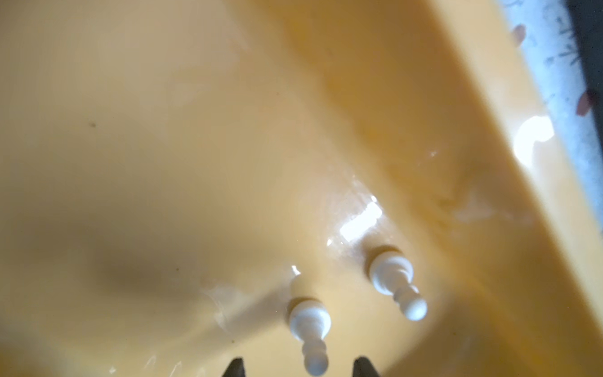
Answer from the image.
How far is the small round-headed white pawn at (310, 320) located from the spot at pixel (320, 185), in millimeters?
47
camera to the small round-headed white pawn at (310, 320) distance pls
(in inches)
4.3
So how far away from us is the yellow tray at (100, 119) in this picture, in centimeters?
8.9
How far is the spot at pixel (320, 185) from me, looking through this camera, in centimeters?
10.1
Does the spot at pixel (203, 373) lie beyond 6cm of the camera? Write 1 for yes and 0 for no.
1
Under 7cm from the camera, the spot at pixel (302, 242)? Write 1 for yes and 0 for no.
0
